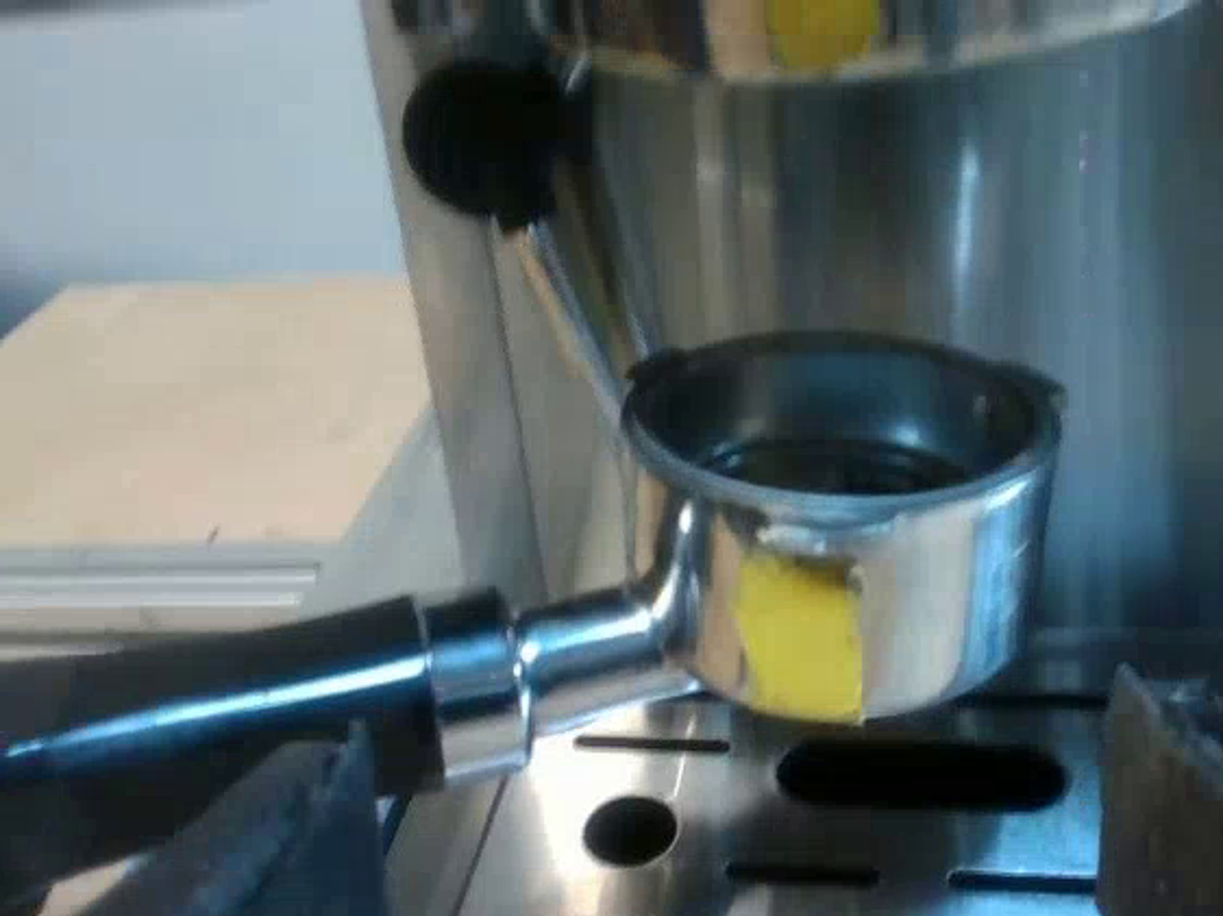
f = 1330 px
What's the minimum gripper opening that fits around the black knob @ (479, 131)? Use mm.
28 mm
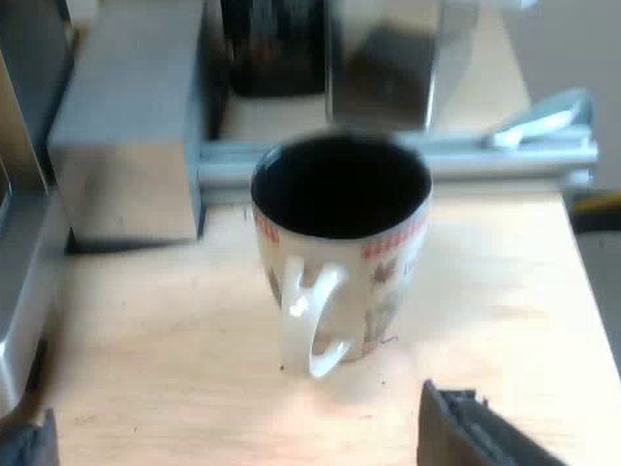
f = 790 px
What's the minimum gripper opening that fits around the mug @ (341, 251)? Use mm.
73 mm
